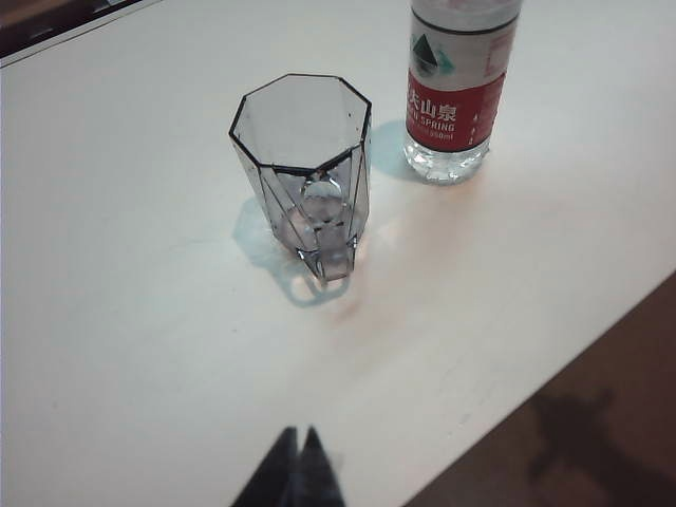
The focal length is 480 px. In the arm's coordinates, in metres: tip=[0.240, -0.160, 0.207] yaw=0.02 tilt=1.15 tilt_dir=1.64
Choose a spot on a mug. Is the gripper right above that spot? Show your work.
Mug: at (304, 170)
Going straight down, the gripper lands: below the picture
Gap right in the picture ≈ -0.022 m
Gap up in the picture ≈ 0.154 m
Picture right, in the arm's axes = (cos(yaw), sin(yaw)) = (cos(0.02), sin(0.02)) = (1.000, 0.020)
Picture up, in the arm's axes = (-sin(yaw), cos(yaw)) = (-0.020, 1.000)
Move = gap right × picture right + gap up × picture up = -0.022 × (1.000, 0.020) + 0.154 × (-0.020, 1.000) = (-0.025, 0.154) m
New position = tip + move = (0.240, -0.160) + (-0.025, 0.154) = (0.215, -0.006) m
Distance to move = √((-0.025)² + 0.154²) = 0.156 m
Lined up (within 0.02 m)? 0.156 ≥ 0.02, so no
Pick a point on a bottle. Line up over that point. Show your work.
Bottle: at (454, 89)
Going straight down, the gripper lands: below the picture
Gap right in the picture ≈ 0.064 m
Gap up in the picture ≈ 0.231 m
Picture right, in the arm's axes = (cos(yaw), sin(yaw)) = (cos(0.02), sin(0.02)) = (1.000, 0.020)
Picture up, in the arm's axes = (-sin(yaw), cos(yaw)) = (-0.020, 1.000)
Move = gap right × picture right + gap up × picture up = 0.064 × (1.000, 0.020) + 0.231 × (-0.020, 1.000) = (0.059, 0.232) m
New position = tip + move = (0.240, -0.160) + (0.059, 0.232) = (0.299, 0.072) m
Distance to move = √(0.059² + 0.232²) = 0.239 m
Lined up already (within 0.02 m)? 0.239 ≥ 0.02, so no
